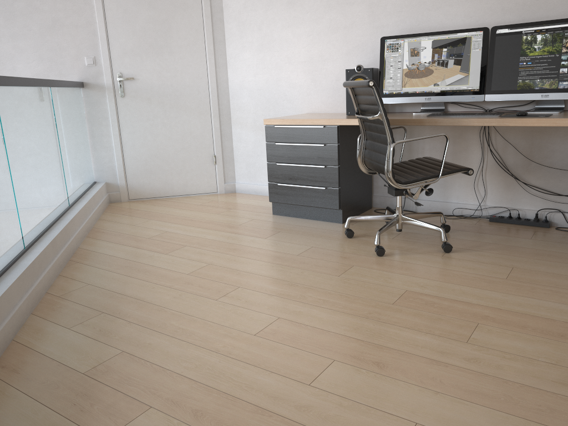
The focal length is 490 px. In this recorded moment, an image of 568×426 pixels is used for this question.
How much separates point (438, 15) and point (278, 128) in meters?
1.34

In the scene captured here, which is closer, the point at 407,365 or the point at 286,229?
the point at 407,365

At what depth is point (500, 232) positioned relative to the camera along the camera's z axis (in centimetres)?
319

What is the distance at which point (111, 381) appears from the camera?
174cm

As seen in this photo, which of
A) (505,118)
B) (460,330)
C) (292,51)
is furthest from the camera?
(292,51)

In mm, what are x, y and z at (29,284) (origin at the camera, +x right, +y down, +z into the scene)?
(-1227, 343, 2368)

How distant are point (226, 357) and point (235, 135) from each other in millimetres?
3065

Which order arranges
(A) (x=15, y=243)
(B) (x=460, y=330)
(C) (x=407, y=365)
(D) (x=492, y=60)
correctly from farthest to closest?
1. (D) (x=492, y=60)
2. (A) (x=15, y=243)
3. (B) (x=460, y=330)
4. (C) (x=407, y=365)

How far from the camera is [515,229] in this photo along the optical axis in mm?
3218

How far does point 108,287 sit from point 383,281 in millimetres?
1433

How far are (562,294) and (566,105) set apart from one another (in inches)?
55.7

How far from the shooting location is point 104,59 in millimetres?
4292

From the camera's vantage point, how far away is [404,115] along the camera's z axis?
10.9 feet

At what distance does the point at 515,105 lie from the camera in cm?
323

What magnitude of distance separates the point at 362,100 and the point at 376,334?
1.52m

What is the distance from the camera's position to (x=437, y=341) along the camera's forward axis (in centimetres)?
190

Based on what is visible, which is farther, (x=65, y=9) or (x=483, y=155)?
(x=65, y=9)

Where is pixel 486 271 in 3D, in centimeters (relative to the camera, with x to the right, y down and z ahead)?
(105, 30, 256)

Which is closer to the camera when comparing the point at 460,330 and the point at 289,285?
the point at 460,330

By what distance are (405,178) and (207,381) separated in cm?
169

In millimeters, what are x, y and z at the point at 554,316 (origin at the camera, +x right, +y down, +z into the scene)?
(1128, 432, 2052)

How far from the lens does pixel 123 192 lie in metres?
4.59

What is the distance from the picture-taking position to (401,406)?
1.53 m
